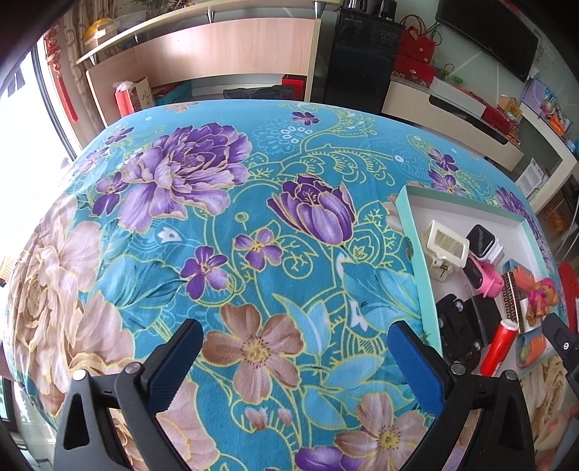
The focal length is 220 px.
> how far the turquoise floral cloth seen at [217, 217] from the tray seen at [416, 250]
19.5 cm
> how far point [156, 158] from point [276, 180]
18.8 cm
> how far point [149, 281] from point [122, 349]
6.9 cm
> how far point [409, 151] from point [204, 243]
32.6 cm
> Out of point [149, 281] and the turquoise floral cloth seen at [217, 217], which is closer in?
point [149, 281]
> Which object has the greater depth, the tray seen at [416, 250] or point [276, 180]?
point [276, 180]
